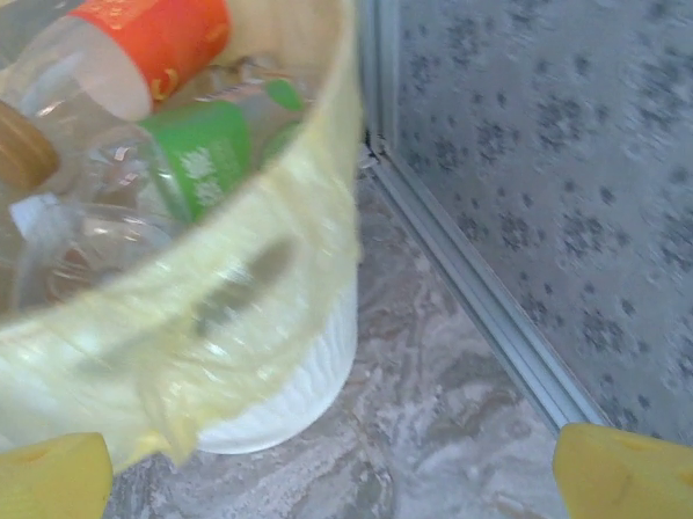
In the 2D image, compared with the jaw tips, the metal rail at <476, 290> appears higher.
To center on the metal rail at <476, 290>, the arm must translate right.
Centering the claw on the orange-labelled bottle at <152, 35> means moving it 0.090 m to the left and 0.087 m up.
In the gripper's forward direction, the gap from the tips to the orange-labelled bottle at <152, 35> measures 0.193 m.
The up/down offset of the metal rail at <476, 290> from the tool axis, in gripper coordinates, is 0.129 m down.
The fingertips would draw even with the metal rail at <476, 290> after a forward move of 0.329 m.
